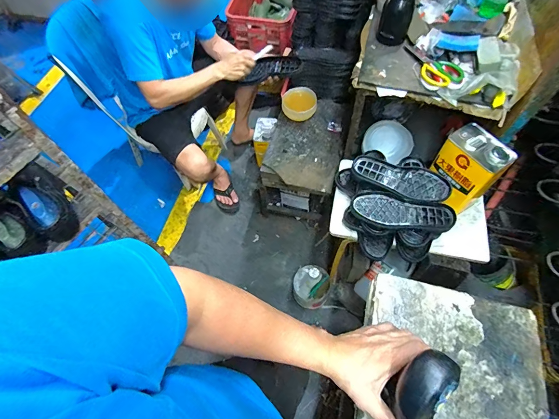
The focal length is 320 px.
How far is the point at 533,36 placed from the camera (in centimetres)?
83.8

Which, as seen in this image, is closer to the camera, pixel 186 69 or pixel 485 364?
pixel 485 364

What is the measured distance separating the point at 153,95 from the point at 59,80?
139.7cm

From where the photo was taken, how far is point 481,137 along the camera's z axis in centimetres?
87.5

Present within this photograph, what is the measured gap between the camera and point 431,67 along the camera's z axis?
89.2cm

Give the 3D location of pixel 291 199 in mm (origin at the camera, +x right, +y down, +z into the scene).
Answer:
(60, -50, 1552)

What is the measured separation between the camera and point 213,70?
3.554 feet

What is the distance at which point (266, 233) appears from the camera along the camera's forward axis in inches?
60.33

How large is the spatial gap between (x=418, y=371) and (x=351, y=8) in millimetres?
1419

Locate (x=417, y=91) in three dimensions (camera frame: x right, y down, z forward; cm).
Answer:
(37.5, -32.0, 87.0)

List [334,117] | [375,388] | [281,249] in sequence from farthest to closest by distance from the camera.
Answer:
[281,249], [334,117], [375,388]

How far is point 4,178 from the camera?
589 millimetres

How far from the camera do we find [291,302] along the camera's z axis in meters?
1.366

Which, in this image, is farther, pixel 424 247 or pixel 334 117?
pixel 334 117

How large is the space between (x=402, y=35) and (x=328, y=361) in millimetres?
928

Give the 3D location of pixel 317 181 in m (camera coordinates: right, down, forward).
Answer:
(0.142, -0.104, 1.201)

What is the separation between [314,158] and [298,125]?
0.575 ft

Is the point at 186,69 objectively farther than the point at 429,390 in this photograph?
Yes

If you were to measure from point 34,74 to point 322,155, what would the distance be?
82.31 inches

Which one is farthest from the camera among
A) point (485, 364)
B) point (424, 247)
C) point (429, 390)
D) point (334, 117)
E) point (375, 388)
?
point (334, 117)

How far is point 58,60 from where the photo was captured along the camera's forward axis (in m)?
1.197

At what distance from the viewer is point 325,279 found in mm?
1290

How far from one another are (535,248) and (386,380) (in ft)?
3.499
